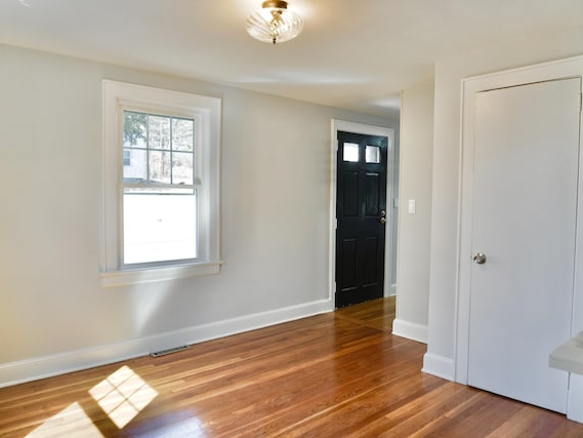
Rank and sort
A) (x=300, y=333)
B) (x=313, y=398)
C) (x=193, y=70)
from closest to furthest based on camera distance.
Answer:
(x=313, y=398) < (x=193, y=70) < (x=300, y=333)

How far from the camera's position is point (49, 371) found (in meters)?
3.00

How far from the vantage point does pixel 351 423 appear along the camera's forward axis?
7.85 ft

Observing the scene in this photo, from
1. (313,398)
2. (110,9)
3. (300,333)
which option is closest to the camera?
(110,9)

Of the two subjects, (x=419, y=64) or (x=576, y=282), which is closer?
(x=576, y=282)

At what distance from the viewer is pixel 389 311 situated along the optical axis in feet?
15.5

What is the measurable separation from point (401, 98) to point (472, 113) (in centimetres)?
130

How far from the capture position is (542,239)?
254 centimetres

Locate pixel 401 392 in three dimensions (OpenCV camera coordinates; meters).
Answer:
(0.72, 1.14, 2.79)

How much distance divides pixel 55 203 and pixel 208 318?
158cm

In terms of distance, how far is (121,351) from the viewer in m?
3.31

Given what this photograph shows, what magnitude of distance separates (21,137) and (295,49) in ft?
6.36

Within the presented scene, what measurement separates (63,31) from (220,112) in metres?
1.44

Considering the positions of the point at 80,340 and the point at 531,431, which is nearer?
the point at 531,431

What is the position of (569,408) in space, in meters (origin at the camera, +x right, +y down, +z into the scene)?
(1.60, 1.09, 2.44)

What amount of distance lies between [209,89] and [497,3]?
2.37 meters

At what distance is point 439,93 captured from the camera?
3017 mm

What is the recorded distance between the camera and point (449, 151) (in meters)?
2.98

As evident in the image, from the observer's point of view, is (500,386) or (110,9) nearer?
(110,9)

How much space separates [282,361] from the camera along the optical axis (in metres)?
3.32

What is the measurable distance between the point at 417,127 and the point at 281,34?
200 centimetres

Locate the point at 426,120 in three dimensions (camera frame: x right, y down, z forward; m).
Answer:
(1.20, -0.87, 3.76)

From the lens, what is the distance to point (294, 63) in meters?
3.15
